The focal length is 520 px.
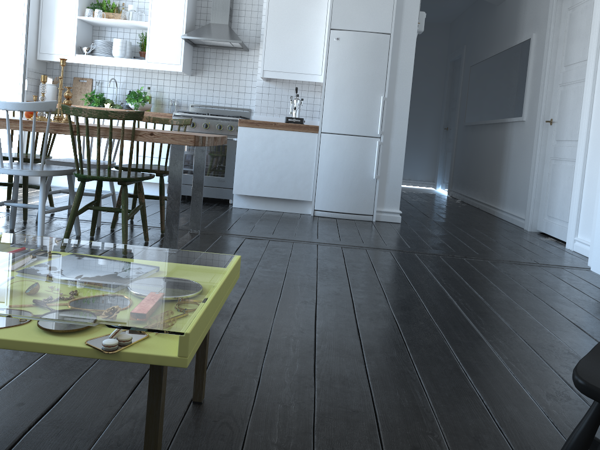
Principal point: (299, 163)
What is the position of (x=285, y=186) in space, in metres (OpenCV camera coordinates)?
(-0.15, 0.23, 5.04)

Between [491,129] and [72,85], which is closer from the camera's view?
[72,85]

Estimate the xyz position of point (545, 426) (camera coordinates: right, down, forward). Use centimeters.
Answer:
(70, 75, 147)

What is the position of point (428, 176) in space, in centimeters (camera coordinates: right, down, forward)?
(245, 25, 983)

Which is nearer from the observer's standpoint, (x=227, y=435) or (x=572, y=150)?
(x=227, y=435)

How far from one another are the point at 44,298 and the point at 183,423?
718cm

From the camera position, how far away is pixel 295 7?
5.25 metres

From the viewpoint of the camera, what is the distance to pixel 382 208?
5.08 metres

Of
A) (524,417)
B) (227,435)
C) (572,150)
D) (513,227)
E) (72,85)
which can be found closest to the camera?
(227,435)

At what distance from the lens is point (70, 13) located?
5493mm

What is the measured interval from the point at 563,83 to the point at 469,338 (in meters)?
3.71

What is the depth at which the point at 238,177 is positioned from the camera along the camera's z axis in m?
5.05

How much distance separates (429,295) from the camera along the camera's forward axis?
105 inches

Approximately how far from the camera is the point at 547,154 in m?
5.18

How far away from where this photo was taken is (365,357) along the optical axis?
184 centimetres

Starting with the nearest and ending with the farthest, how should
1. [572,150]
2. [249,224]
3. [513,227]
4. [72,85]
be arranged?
[249,224] < [572,150] < [513,227] < [72,85]

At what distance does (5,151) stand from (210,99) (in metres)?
9.27

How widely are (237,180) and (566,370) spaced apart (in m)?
3.59

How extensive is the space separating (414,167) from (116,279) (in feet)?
18.5

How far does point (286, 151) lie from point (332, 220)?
795 millimetres

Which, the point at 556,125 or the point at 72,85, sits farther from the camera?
the point at 72,85

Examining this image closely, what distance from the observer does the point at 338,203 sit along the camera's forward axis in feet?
16.4

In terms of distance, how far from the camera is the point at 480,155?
714 cm
